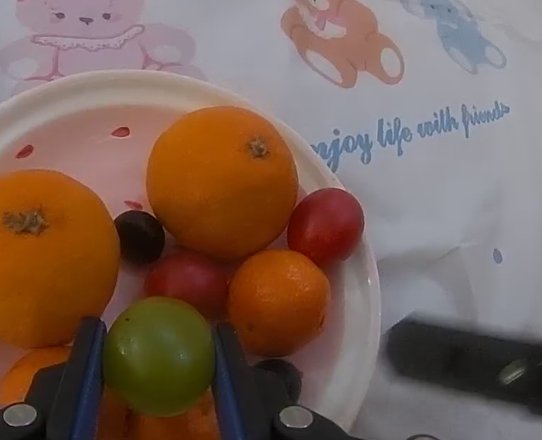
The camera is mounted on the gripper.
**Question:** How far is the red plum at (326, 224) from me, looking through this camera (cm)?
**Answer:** About 18.3cm from the camera.

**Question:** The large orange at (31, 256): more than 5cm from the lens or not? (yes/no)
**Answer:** Yes

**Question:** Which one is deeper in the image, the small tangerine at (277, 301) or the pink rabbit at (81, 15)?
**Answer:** Looks like the pink rabbit.

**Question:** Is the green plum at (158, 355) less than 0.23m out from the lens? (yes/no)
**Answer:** Yes

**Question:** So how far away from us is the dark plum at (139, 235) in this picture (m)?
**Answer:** Roughly 0.171m.

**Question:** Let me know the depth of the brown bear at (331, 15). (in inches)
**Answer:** About 11.6in from the camera.

